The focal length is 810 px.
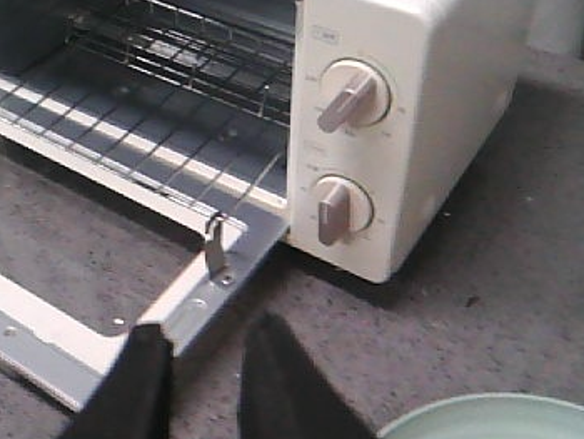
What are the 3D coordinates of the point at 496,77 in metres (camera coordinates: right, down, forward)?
(0.125, -0.087, 0.510)

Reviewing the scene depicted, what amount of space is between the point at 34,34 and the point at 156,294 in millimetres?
244

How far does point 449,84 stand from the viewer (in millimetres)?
413

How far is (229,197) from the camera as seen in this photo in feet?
1.639

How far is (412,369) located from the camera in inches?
18.26

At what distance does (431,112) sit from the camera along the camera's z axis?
405mm

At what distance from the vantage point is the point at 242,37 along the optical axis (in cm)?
61.2

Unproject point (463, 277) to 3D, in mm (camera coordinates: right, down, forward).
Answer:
(103, 35, 513)

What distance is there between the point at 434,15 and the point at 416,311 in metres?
0.199

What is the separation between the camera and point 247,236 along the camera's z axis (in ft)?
1.563

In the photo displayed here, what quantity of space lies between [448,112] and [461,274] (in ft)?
0.404

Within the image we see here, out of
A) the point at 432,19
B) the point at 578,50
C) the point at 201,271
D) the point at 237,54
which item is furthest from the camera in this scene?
the point at 578,50

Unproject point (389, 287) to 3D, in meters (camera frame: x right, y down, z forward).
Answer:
(0.058, 0.041, 0.505)

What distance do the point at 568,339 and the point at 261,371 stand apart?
41.9 cm

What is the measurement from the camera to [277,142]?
0.544m

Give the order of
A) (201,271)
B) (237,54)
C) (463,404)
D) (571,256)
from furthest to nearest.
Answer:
1. (237,54)
2. (571,256)
3. (201,271)
4. (463,404)

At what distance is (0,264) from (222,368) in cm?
15.8

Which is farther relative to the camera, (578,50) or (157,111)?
(578,50)

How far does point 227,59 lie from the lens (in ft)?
1.993

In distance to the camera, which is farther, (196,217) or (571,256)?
(571,256)

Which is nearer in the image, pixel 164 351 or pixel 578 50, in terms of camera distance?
pixel 164 351

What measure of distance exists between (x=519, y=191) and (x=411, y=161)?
190 mm

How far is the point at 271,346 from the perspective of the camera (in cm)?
10.3
